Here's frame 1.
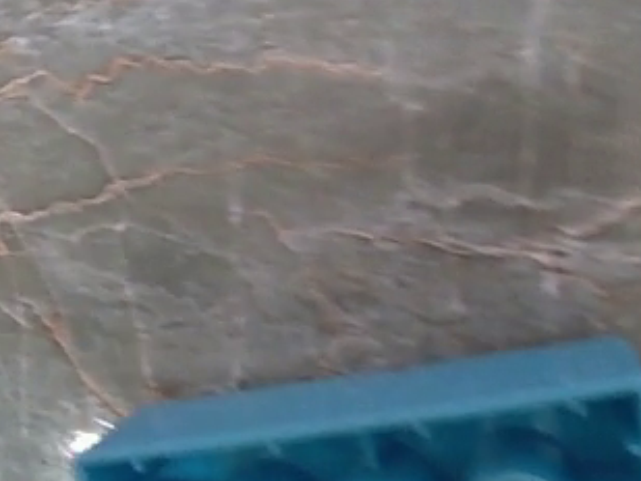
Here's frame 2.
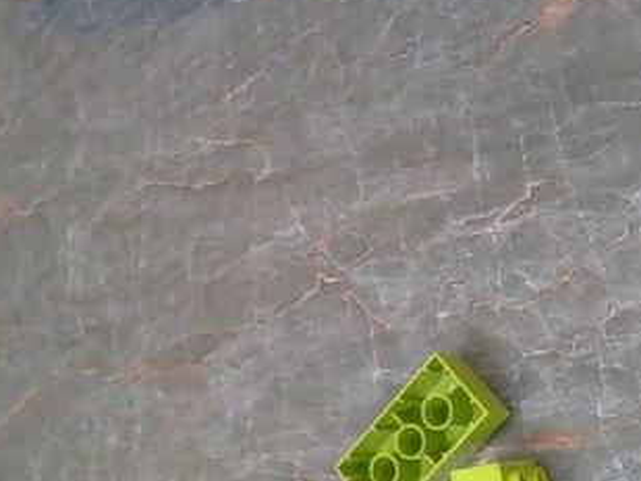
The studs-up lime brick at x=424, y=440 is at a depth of 295 mm.
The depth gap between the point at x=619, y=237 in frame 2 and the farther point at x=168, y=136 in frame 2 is 167 mm.
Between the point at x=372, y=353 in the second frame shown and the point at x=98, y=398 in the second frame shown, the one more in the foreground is the point at x=372, y=353 in the second frame shown.
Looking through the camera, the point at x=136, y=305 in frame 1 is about 114 mm away.
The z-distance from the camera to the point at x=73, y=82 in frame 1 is 113 mm.
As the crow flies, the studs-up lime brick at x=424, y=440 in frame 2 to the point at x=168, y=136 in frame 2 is 238 mm.
